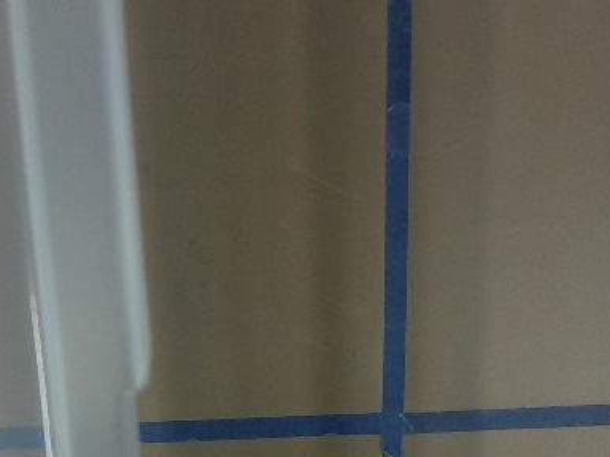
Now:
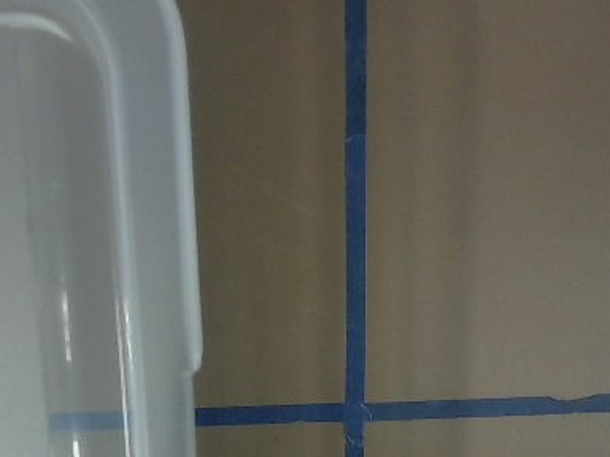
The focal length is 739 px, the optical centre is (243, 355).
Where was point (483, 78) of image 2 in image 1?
[546, 37]
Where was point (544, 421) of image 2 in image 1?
[607, 432]
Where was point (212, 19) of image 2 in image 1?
out of view
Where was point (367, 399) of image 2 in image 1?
[407, 408]
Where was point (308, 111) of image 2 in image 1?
[344, 75]
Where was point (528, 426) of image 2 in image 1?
[589, 438]
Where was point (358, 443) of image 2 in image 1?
out of view
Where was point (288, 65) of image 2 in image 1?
[320, 20]
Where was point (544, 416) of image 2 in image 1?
[607, 427]
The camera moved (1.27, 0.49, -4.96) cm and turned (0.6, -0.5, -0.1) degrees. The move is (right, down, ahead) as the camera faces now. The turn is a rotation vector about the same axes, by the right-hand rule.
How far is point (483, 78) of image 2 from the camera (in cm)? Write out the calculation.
In image 1: (546, 37)
Lens distortion: small
Without the rotation = (546, 37) rotated by (-0.6, 0.5, 0.1) degrees = (553, 46)
Disparity in x = 553 - 483 = 70 px
Pixels from centre = 553 - 243 = 310 px
Depth = (focal length * move right - pixels from centre * move ahead) / disparity = (739 * 1.27 - 310 * (-4.96)) / 70 = (938.53 - (-1537.6)) / 70 = 2476.13 / 70 = 35.4 cm
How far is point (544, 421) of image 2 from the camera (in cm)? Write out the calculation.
In image 1: (607, 432)
Lens distortion: small
Without the rotation = (607, 432) rotated by (-0.6, 0.5, 0.1) degrees = (615, 441)
Disparity in x = 615 - 544 = 71 px
Pixels from centre = 615 - 243 = 372 px
Depth = (focal length * move right - pixels from centre * move ahead) / disparity = (739 * 1.27 - 372 * (-4.96)) / 71 = (938.53 - (-1845.12)) / 71 = 2783.65 / 71 = 39.2 cm
